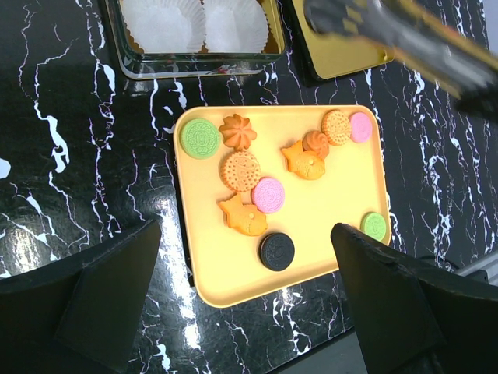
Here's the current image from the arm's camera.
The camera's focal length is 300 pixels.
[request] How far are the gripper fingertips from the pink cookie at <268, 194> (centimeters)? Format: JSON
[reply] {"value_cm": 21.9}
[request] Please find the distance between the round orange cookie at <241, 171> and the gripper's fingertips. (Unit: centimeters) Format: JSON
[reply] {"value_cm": 20.3}
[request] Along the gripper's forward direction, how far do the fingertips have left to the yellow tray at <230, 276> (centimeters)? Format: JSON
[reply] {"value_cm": 6.8}
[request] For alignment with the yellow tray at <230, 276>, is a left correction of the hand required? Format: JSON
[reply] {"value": true}
